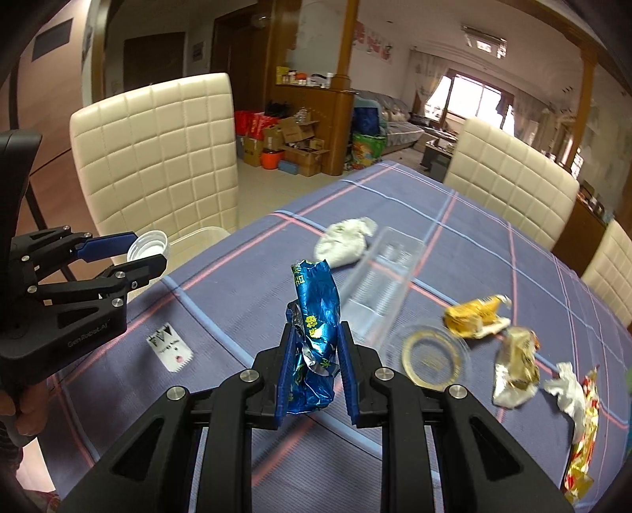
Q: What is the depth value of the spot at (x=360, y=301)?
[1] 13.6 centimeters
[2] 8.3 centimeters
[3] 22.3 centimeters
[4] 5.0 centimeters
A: 3
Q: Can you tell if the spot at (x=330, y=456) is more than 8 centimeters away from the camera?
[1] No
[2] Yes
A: 2
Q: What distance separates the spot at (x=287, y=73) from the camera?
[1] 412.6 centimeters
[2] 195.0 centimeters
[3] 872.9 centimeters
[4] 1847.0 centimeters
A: 2
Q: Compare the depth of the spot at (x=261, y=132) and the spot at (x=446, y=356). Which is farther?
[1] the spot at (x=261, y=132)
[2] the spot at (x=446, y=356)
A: 1
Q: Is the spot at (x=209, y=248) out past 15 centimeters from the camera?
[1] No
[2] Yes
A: 2
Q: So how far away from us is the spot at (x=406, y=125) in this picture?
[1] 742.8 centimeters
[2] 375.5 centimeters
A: 2
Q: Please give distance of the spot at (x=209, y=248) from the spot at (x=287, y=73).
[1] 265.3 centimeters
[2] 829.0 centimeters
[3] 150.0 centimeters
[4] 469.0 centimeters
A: 1
